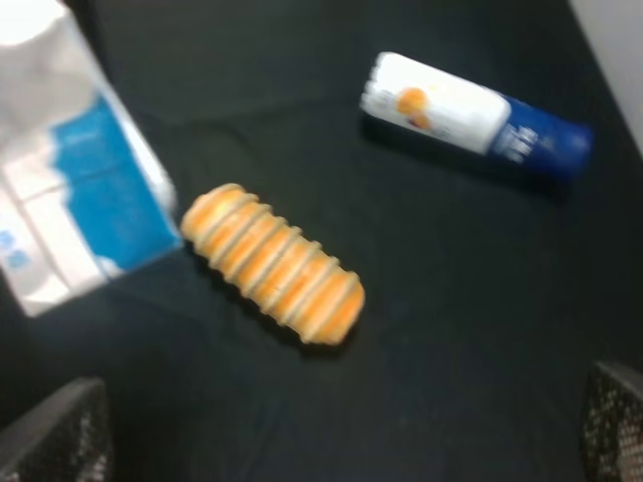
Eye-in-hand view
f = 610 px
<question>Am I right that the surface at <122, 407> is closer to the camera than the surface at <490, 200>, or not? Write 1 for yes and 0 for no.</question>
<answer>1</answer>
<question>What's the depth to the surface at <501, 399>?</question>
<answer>48.3 cm</answer>
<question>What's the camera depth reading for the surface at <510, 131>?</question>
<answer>48.2 cm</answer>
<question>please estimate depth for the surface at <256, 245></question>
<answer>42.8 cm</answer>
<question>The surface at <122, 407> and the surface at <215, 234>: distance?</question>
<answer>13.9 cm</answer>
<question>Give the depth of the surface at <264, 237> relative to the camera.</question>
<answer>43.0 cm</answer>
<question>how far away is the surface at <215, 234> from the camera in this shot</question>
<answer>43.2 cm</answer>
